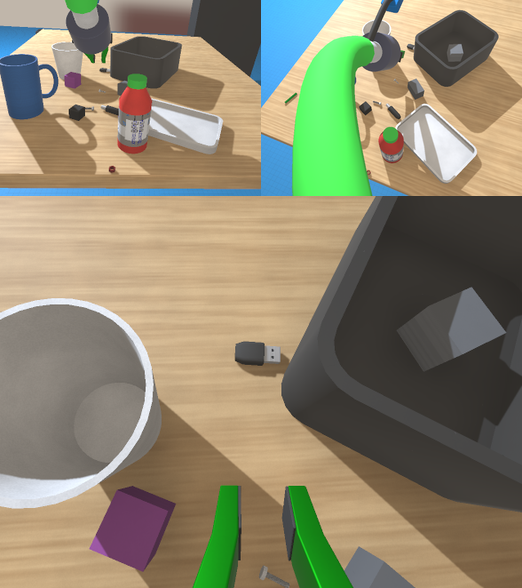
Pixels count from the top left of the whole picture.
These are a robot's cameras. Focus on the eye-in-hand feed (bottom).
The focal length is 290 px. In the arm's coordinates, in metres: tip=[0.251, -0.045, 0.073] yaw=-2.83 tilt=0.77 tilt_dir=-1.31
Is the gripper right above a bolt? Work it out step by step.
Bolt: at (272, 577)
Where the gripper would land if it went straight down: (247, 488)
Offset right in the image ≈ 0.015 m
Offset up in the image ≈ -0.049 m
Image right, in the arm's axes = (cos(yaw), sin(yaw)) = (cos(-2.83), sin(-2.83)) = (-0.952, -0.307)
Image up, in the arm's axes = (-sin(yaw), cos(yaw)) = (0.307, -0.952)
Move = offset right × image right + offset up × image up = 0.015 × (-0.952, -0.307) + (-0.049) × (0.307, -0.952) = (-0.029, 0.042) m
Goal = tip + move = (0.251, -0.045) + (-0.029, 0.042) = (0.222, -0.003) m
Distance to move = √((-0.029)² + 0.042²) = 0.051 m
Lined up (within 0.02 m)? 0.051 ≥ 0.02, so no
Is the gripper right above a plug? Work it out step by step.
Plug: at (256, 353)
Where the gripper would land if it went straight down: (247, 488)
Offset right in the image ≈ 0.007 m
Offset up in the image ≈ 0.090 m
Image right, in the arm's axes = (cos(yaw), sin(yaw)) = (cos(-2.83), sin(-2.83)) = (-0.952, -0.307)
Image up, in the arm's axes = (-sin(yaw), cos(yaw)) = (0.307, -0.952)
Move = offset right × image right + offset up × image up = 0.007 × (-0.952, -0.307) + 0.090 × (0.307, -0.952) = (0.021, -0.088) m
Goal = tip + move = (0.251, -0.045) + (0.021, -0.088) = (0.272, -0.133) m
Distance to move = √(0.021² + (-0.088)²) = 0.090 m
Lined up (within 0.02 m)? 0.090 ≥ 0.02, so no
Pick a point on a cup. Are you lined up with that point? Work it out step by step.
Cup: at (50, 403)
Where the gripper would land if it went straight down: (247, 488)
Offset right in the image ≈ -0.118 m
Offset up in the image ≈ 0.048 m
Image right, in the arm's axes = (cos(yaw), sin(yaw)) = (cos(-2.83), sin(-2.83)) = (-0.952, -0.307)
Image up, in the arm's axes = (-sin(yaw), cos(yaw)) = (0.307, -0.952)
Move = offset right × image right + offset up × image up = -0.118 × (-0.952, -0.307) + 0.048 × (0.307, -0.952) = (0.127, -0.009) m
Goal = tip + move = (0.251, -0.045) + (0.127, -0.009) = (0.378, -0.054) m
Distance to move = √(0.127² + (-0.009)²) = 0.127 m
Lined up (within 0.02 m)? 0.127 ≥ 0.02, so no
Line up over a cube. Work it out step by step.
Cube: at (133, 527)
Where the gripper would land if it went straight down: (247, 488)
Offset right in the image ≈ -0.063 m
Offset up in the image ≈ -0.016 m
Image right, in the arm's axes = (cos(yaw), sin(yaw)) = (cos(-2.83), sin(-2.83)) = (-0.952, -0.307)
Image up, in the arm's axes = (-sin(yaw), cos(yaw)) = (0.307, -0.952)
Move = offset right × image right + offset up × image up = -0.063 × (-0.952, -0.307) + (-0.016) × (0.307, -0.952) = (0.055, 0.035) m
Goal = tip + move = (0.251, -0.045) + (0.055, 0.035) = (0.306, -0.010) m
Distance to move = √(0.055² + 0.035²) = 0.065 m
Already lined up (within 0.02 m)? 0.065 ≥ 0.02, so no
